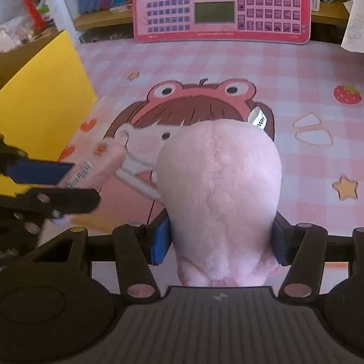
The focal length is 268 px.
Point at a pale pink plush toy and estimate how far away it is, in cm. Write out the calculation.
Location: (221, 183)
Opposite edges: (163, 203), (278, 203)
Size in pixels = 278 - 163 = 115 px
Actual size ≈ 5.4 cm
Depth = focal length × actual size / size in pixels = 268 × 5.4 / 115 = 12.6 cm
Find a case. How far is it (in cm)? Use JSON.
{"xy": [99, 169], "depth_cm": 17.0}
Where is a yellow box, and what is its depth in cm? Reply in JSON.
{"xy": [38, 83], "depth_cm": 24.5}
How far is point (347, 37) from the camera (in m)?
0.284
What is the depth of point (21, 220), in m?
0.102
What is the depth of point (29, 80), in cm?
23.0
